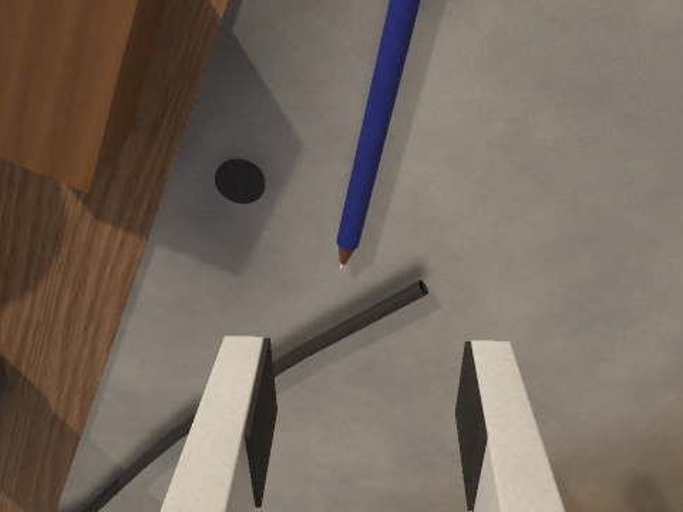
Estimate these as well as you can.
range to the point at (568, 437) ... 0.31 m
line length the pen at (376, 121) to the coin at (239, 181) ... 0.06 m
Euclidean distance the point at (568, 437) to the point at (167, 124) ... 0.24 m
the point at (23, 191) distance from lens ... 0.23 m
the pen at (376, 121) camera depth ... 0.20 m
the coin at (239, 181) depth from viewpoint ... 0.22 m
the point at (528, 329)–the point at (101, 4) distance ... 0.20 m
